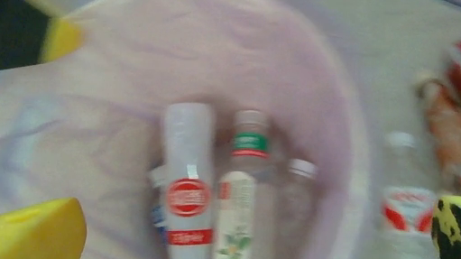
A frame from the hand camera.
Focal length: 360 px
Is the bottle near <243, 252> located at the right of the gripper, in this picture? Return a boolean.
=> false
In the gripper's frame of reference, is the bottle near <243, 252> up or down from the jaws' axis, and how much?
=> The gripper should go 223 millimeters down.
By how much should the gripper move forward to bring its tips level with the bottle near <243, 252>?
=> The bottle near <243, 252>: 164 millimeters.
